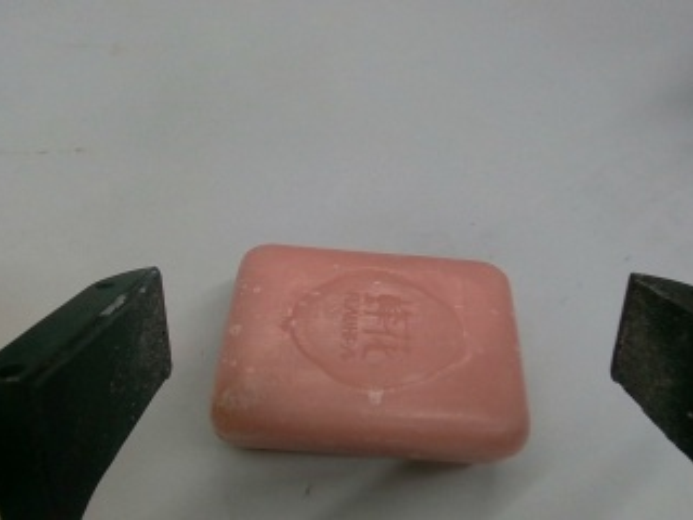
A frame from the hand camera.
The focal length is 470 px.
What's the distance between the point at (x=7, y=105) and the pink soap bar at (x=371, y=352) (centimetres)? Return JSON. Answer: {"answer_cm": 19.1}
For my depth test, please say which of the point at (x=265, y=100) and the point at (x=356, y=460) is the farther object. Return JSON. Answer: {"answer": "point at (x=265, y=100)"}
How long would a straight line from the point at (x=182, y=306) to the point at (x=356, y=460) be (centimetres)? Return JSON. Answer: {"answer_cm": 7.1}
